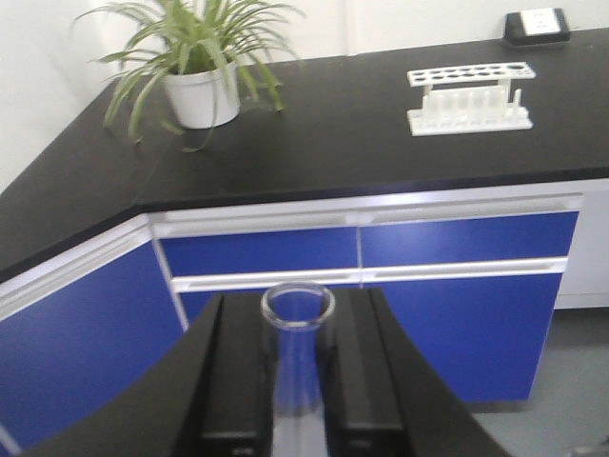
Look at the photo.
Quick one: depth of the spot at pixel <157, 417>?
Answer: 0.069 m
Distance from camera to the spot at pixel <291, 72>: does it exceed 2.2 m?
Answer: no
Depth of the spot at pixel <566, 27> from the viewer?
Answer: 1.241 m
